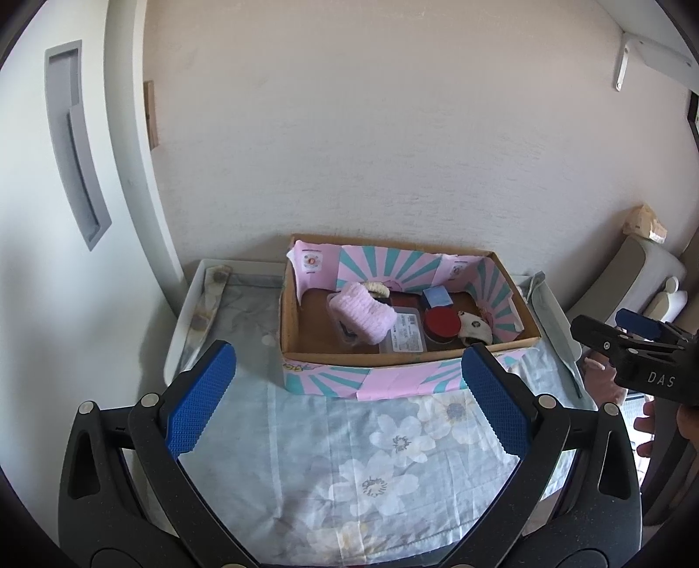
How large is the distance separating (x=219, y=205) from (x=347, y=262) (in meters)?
0.191

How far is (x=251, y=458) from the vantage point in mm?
251

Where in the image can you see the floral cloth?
(371, 472)

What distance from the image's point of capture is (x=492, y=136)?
27.2 cm

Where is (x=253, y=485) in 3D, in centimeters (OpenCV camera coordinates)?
(-11.0, 23.7, 23.0)

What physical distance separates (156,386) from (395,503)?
1.212 ft

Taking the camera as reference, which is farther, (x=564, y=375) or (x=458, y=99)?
(x=564, y=375)

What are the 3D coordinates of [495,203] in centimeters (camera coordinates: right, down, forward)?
(22.1, -11.6, 35.2)

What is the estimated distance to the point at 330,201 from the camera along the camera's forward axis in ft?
1.087

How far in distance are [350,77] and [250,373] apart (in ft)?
1.210

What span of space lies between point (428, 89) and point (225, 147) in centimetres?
23.9

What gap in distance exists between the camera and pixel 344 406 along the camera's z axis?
313mm

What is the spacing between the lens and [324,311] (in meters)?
0.383

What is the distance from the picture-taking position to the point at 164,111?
0.206 meters

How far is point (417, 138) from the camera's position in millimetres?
278

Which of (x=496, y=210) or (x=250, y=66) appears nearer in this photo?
(x=250, y=66)

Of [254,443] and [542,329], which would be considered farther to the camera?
[542,329]

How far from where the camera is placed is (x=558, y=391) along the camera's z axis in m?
0.353
